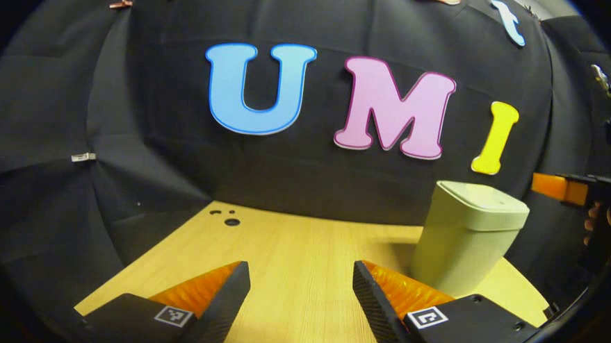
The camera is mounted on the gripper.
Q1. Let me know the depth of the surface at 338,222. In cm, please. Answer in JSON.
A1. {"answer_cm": 80.3}

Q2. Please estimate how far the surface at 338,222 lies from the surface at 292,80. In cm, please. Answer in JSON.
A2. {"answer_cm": 58.0}

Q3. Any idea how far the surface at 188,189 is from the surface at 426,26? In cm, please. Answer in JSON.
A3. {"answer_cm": 106.9}

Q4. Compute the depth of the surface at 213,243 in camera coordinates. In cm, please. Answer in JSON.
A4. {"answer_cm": 58.0}

